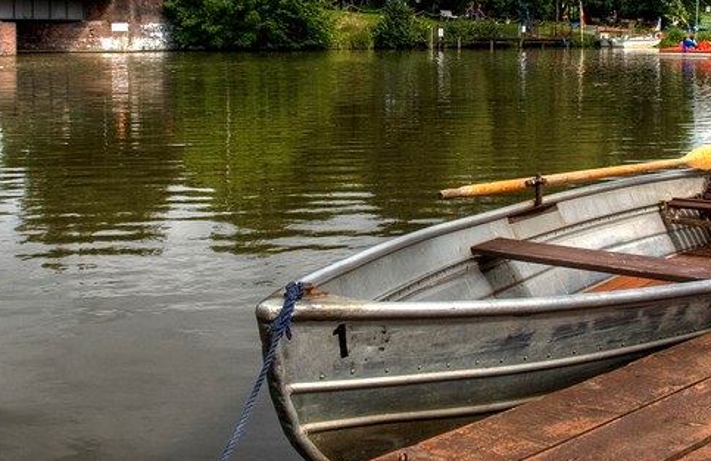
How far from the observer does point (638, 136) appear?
1853 cm

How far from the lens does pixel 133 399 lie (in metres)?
6.07

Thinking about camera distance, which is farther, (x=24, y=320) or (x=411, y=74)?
(x=411, y=74)

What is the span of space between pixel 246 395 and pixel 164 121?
1502 centimetres

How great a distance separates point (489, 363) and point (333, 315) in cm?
97

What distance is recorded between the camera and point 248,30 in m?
62.2

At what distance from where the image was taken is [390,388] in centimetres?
475

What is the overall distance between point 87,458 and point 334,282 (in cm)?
150

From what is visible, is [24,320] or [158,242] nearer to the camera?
[24,320]

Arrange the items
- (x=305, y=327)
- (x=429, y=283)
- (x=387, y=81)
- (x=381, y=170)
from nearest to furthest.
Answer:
(x=305, y=327)
(x=429, y=283)
(x=381, y=170)
(x=387, y=81)

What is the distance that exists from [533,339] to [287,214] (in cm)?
629

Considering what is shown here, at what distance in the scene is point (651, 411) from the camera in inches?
186

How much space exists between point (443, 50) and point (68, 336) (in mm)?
58025

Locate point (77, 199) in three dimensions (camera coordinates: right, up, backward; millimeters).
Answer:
(-3110, 352, -12041)

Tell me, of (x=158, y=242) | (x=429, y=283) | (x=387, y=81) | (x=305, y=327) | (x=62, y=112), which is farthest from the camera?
(x=387, y=81)

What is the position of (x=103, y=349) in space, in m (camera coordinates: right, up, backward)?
(-1.59, -0.75, -6.88)

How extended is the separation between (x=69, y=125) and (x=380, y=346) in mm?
15901

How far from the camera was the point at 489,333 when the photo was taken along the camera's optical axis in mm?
4948

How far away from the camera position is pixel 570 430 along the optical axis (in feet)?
14.8

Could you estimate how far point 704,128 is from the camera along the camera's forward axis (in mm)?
19473

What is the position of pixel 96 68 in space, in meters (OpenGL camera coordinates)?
(-9.99, 6.25, -41.14)

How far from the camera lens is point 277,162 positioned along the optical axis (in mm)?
14868

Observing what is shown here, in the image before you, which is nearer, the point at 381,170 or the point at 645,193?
the point at 645,193
